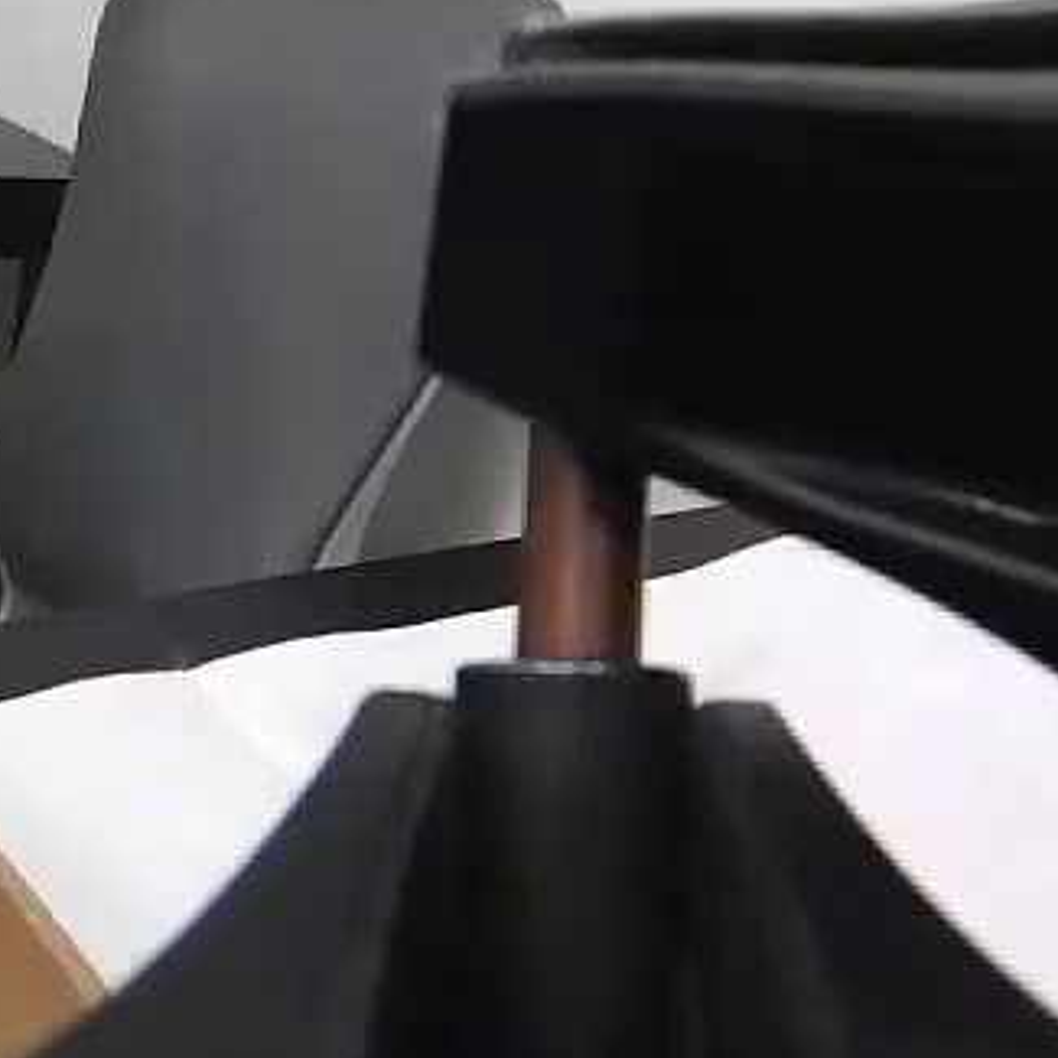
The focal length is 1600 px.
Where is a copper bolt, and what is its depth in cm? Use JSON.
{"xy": [574, 545], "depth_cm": 11.6}
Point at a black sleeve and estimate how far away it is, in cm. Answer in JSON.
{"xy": [561, 854], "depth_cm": 10.6}
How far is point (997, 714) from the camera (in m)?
0.66
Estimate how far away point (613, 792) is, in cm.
10.7
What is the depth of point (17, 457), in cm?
117.5
